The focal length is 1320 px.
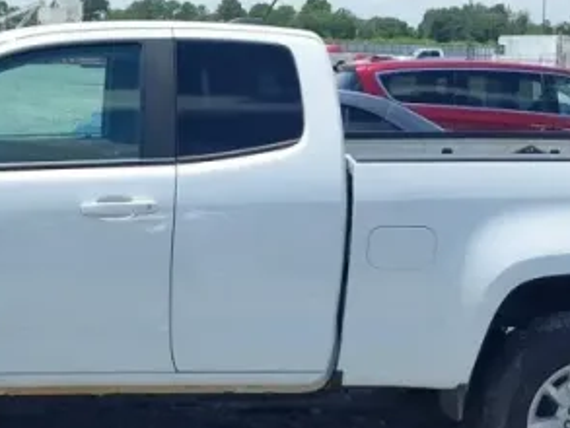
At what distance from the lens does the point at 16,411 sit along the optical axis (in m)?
6.11

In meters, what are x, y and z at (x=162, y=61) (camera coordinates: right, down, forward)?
(-0.48, -0.60, 5.17)

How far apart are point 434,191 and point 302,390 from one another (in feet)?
3.06

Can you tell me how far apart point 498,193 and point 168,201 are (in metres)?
1.29

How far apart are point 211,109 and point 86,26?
0.62 meters

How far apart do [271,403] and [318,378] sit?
1.52 feet

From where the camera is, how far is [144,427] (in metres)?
6.14

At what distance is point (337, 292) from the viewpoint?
5.12 metres

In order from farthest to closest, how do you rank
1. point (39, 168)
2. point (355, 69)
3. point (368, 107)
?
point (355, 69) → point (368, 107) → point (39, 168)

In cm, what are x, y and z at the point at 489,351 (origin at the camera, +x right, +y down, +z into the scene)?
(82, 56, 550)

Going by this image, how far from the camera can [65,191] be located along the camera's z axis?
16.2ft

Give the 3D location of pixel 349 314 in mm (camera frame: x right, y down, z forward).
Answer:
(244, 386, 5151)

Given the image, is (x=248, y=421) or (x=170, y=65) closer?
(x=170, y=65)

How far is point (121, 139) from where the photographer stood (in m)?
5.10

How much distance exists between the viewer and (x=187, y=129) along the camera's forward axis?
5.12m

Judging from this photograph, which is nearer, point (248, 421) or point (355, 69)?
point (248, 421)

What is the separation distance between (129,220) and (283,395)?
3.65ft

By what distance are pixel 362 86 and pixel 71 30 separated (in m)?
10.1

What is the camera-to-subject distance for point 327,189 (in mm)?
5055

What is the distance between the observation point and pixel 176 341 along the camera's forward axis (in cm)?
506

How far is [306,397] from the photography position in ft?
19.2

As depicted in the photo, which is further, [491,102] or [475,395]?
[491,102]

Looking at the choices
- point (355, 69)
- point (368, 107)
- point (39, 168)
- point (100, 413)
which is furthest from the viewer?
point (355, 69)
